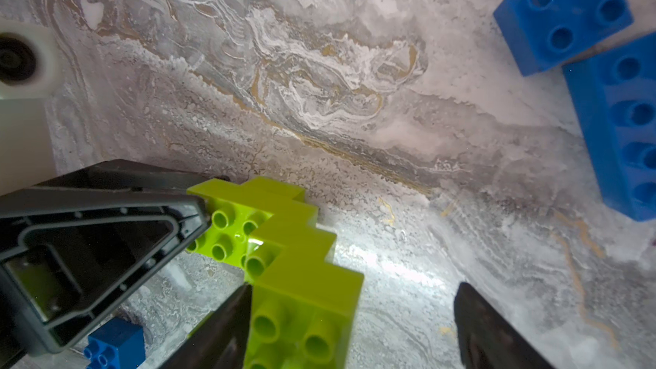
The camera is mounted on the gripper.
You're trying to reach the blue brick at pixel column 568, row 9. Move left or right? Tell me briefly. Right for the blue brick at pixel column 568, row 9.
The green lego brick at pixel column 305, row 294, relative to the gripper: left side or right side? Tell me briefly. Left for the green lego brick at pixel column 305, row 294.
In the wrist camera, up or down from the end effector centerline, how far is the blue brick at pixel column 568, row 9? Give it in millimeters. Tell me briefly. Move 90mm up.
The blue brick at pixel column 568, row 9: how far in front of the fingers, along the direction the hand points? Give it in millimeters. Tell me briefly. 44mm in the pointing direction.
